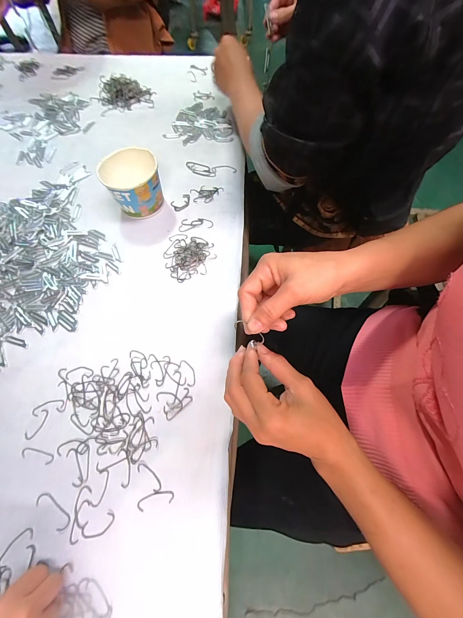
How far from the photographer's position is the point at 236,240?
42.9 cm

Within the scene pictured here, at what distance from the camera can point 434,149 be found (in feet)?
1.251

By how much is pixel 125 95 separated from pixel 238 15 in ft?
7.467

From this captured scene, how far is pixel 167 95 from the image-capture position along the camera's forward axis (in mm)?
582

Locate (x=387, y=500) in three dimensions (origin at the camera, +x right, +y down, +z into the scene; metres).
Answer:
(0.128, 0.158, 0.210)

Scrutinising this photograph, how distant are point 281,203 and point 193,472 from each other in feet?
1.626

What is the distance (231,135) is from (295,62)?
0.910 feet

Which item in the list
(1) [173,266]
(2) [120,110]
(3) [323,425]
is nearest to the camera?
(3) [323,425]

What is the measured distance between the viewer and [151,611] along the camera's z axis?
0.253 metres

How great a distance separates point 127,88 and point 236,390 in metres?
0.706

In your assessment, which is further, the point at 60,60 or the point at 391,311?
the point at 60,60

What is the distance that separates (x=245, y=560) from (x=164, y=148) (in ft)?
3.867

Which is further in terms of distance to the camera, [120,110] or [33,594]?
[120,110]

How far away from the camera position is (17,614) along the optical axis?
211 mm

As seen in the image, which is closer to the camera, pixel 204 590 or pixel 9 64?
pixel 204 590

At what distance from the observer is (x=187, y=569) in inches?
10.45

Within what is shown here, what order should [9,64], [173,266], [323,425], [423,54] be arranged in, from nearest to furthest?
[323,425] < [423,54] < [173,266] < [9,64]

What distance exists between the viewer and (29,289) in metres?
0.394

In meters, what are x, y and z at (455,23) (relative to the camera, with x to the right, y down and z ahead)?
(0.209, -0.266, 0.237)

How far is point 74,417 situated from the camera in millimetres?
326

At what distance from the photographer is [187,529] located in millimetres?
280

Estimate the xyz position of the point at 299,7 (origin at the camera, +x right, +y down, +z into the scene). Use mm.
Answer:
(73, -320, 271)

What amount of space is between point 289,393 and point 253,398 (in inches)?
1.38
